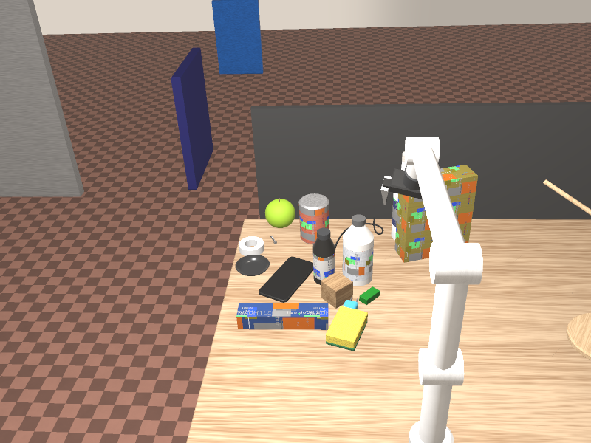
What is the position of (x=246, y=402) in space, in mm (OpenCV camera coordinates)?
(-90, 329, 1087)

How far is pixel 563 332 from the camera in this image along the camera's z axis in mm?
1204

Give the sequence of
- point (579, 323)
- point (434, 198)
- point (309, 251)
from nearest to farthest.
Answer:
point (434, 198) < point (579, 323) < point (309, 251)

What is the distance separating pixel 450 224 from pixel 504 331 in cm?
49.4

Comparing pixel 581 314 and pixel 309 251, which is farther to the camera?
pixel 309 251

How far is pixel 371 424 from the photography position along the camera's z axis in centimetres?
103.5

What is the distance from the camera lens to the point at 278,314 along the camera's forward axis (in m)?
1.227

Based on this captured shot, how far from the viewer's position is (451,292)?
2.543 ft

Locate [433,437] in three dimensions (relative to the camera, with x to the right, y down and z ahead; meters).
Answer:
(0.218, 0.341, 0.942)

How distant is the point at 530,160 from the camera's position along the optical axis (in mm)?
1810

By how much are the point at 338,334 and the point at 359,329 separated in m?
0.044

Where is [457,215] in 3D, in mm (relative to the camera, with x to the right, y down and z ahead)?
(377, -13, 1384)

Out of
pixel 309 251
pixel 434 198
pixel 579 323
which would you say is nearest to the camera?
pixel 434 198

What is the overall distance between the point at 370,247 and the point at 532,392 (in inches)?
16.96

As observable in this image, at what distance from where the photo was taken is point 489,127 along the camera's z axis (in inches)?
69.33

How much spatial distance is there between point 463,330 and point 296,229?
1.706 feet

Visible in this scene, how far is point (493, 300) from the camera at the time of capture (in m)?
1.295

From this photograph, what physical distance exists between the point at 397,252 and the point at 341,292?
0.784 feet

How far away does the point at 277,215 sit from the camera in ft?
4.994

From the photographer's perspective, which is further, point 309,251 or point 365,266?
point 309,251

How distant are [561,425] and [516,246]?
534 mm

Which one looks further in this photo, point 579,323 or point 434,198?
point 579,323

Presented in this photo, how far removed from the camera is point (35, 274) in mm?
2516
